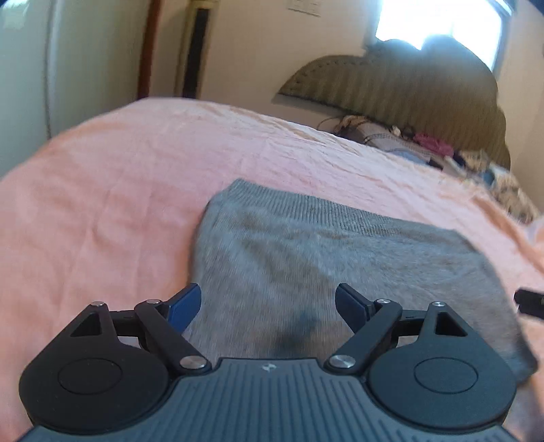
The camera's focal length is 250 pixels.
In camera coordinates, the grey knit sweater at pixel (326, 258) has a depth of 249 mm.
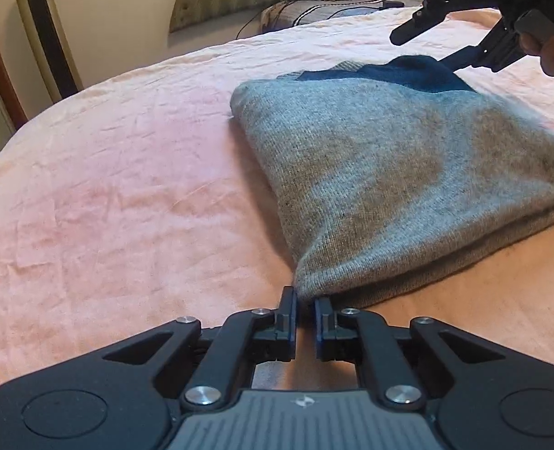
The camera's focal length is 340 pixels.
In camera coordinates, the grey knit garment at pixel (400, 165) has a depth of 171 mm.
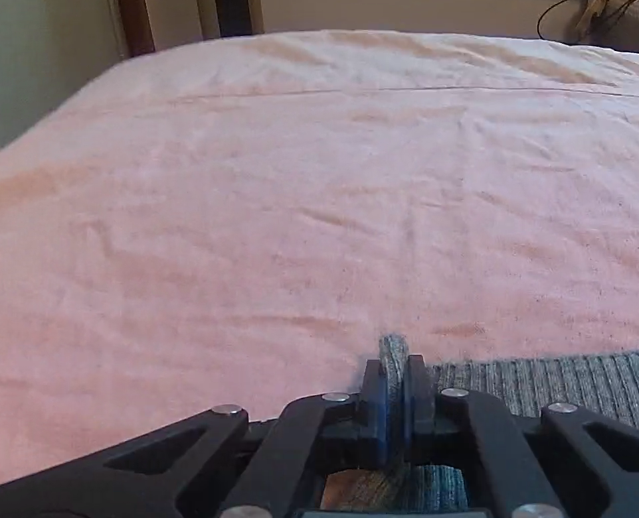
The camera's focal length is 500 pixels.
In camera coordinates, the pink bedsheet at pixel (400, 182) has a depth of 247 mm.
